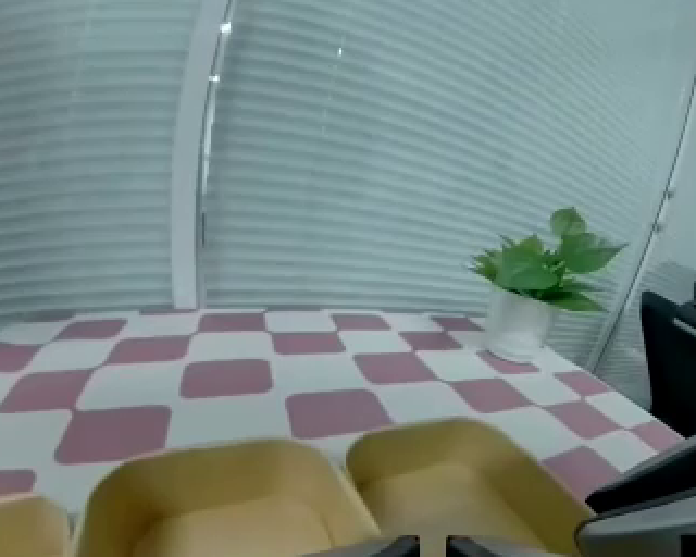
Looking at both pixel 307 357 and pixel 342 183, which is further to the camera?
pixel 342 183

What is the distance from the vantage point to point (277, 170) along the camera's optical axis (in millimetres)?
481

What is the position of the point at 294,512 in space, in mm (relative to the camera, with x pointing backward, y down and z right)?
(-153, 124, -36)

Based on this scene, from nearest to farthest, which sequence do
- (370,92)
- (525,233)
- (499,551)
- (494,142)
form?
(499,551), (370,92), (494,142), (525,233)

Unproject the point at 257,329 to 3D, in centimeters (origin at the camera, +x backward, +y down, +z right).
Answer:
(-41.4, 6.0, -11.3)

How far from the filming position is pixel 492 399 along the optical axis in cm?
29.8

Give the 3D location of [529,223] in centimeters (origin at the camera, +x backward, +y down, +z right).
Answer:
(-60.6, -12.8, 35.2)

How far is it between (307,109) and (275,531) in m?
0.49

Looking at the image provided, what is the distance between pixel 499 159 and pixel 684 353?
2.029 feet

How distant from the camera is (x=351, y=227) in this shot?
0.53 meters

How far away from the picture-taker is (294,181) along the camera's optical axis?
1.609ft

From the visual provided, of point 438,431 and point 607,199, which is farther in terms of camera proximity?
point 607,199

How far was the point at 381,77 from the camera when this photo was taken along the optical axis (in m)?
0.48

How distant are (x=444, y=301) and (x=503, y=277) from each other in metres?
0.29

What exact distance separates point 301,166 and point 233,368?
0.30 metres

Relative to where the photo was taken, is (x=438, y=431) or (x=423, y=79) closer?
(x=438, y=431)

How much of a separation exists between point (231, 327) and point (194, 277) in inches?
3.88

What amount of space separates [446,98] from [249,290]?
42.3 centimetres

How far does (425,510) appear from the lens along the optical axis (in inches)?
6.01

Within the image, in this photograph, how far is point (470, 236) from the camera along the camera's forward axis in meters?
0.58

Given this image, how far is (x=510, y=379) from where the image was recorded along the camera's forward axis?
13.55 inches

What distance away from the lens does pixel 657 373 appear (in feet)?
2.03

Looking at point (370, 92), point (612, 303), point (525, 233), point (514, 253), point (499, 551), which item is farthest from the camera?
point (612, 303)
